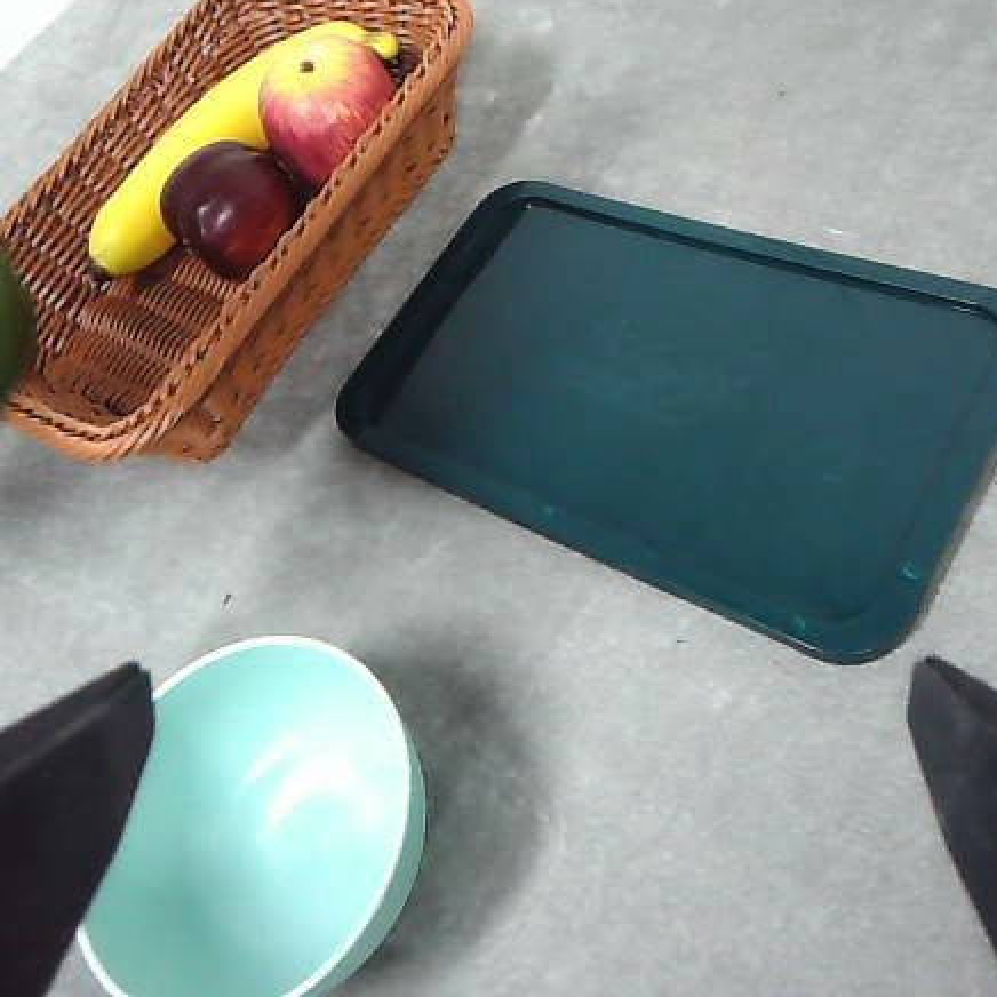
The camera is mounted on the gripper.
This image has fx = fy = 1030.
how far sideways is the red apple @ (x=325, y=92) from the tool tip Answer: Should be 0.097 m to the left.
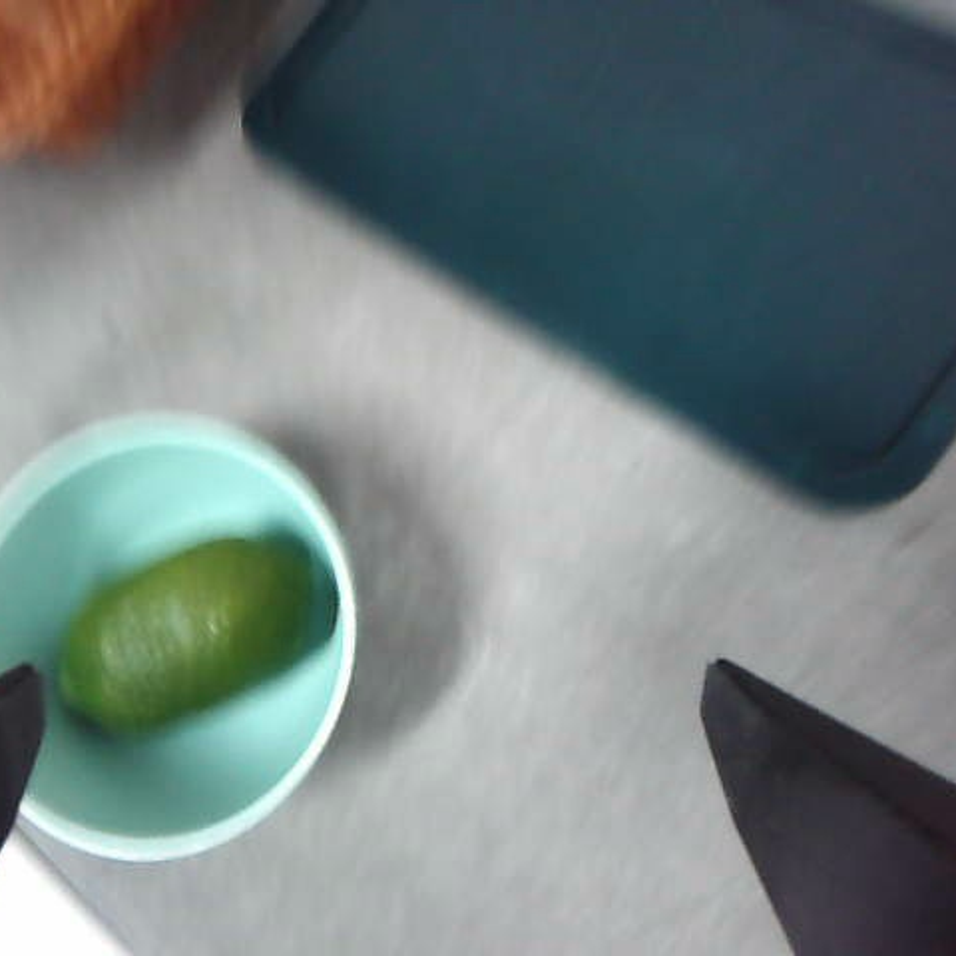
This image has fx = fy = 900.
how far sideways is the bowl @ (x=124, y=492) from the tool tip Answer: Should be 0.080 m to the left.
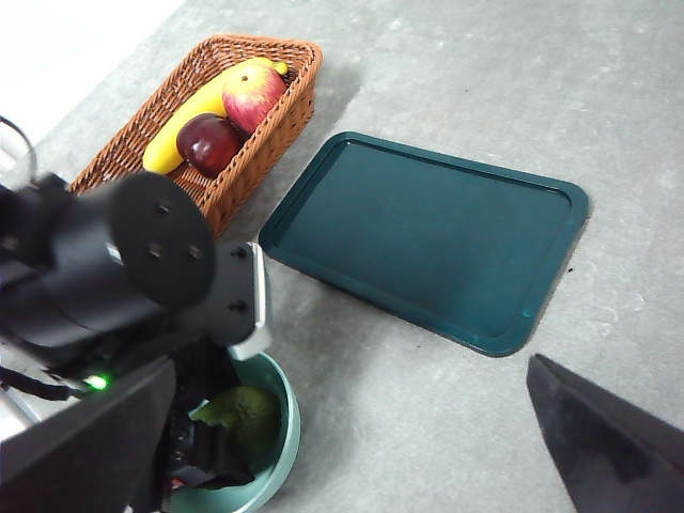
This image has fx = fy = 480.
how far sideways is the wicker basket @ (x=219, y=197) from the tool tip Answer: Should be 0.123 m to the left.
